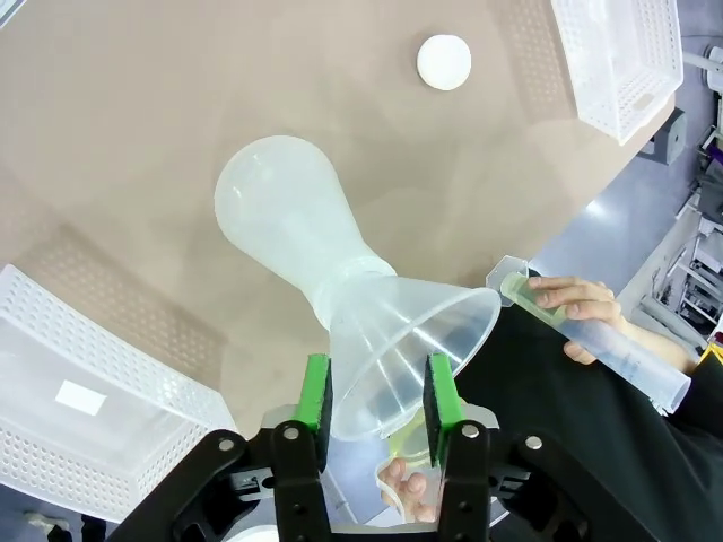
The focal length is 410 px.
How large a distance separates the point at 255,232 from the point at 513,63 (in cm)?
32.3

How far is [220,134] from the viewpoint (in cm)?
29.1

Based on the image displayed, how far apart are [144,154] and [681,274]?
5.841 meters

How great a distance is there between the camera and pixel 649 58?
1.436 feet

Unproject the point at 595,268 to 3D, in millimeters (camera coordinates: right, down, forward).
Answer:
(1670, -50, 2599)

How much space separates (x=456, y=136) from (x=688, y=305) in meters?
5.969

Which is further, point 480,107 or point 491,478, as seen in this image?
point 480,107

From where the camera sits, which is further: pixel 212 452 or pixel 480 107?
pixel 480 107

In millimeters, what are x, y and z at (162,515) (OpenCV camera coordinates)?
(-44, 53, 71)

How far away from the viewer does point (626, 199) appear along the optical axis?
239.9cm

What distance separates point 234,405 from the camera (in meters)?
0.443

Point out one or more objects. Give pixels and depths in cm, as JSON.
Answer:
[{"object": "solutions", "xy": [517, 290], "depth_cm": 44.4}]

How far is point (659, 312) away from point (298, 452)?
474.1 centimetres

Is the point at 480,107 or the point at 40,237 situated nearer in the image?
the point at 40,237

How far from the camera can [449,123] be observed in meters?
0.382

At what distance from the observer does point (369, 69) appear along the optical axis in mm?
317

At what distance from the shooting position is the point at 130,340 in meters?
0.339

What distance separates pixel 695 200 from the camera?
10.059 feet
